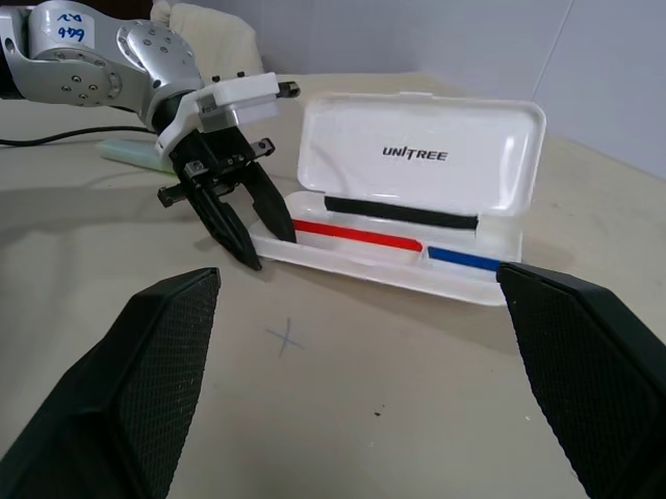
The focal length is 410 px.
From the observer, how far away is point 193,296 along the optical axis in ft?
0.275

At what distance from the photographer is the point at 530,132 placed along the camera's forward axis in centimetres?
30.0

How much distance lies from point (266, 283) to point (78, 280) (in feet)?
0.434

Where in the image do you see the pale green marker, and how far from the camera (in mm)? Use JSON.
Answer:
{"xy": [126, 151], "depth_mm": 413}

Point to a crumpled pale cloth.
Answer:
(214,26)

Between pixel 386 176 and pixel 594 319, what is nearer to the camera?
pixel 594 319

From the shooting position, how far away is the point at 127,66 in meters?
0.292

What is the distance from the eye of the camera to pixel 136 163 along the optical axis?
413mm

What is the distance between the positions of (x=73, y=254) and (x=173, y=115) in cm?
13.0

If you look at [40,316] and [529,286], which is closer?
[529,286]

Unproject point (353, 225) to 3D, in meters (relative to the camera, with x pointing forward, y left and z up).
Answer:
(0.355, -0.023, 0.020)

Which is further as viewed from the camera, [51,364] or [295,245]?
[295,245]

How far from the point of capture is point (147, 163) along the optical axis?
40.9cm

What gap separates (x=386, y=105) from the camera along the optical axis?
34.9cm

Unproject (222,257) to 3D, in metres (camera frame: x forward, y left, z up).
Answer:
(0.326, 0.083, -0.007)

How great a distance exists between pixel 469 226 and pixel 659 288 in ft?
0.665

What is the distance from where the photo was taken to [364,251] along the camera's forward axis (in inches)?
12.59

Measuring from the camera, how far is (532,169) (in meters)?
0.305

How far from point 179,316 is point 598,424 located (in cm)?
7.4
